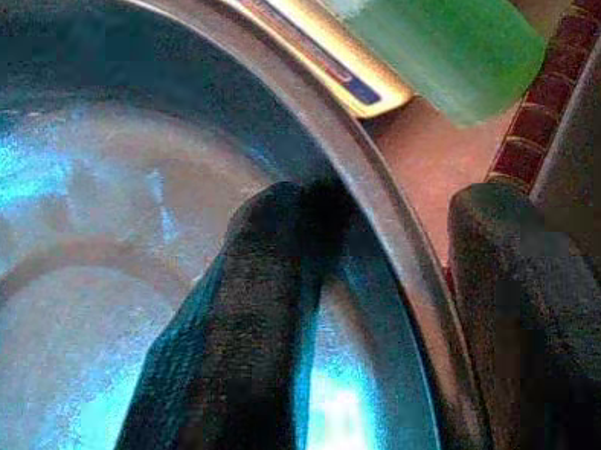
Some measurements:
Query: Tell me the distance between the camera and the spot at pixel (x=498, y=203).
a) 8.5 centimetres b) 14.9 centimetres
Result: a
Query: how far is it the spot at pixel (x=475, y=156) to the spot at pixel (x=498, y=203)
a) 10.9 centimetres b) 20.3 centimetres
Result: b
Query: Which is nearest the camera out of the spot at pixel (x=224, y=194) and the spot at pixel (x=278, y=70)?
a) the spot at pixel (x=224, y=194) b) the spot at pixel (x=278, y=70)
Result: b
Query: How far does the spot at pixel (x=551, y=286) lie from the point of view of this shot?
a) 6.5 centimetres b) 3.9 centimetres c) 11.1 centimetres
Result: a
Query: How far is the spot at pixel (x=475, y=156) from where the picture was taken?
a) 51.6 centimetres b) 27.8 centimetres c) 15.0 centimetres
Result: b
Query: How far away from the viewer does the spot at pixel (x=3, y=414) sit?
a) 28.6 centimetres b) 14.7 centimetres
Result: b
